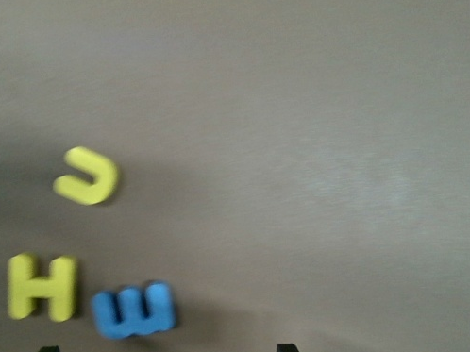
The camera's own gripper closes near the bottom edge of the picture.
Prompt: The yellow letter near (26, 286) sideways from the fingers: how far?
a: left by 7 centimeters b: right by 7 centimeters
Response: a

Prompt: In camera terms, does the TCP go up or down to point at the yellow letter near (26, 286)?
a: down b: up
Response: b

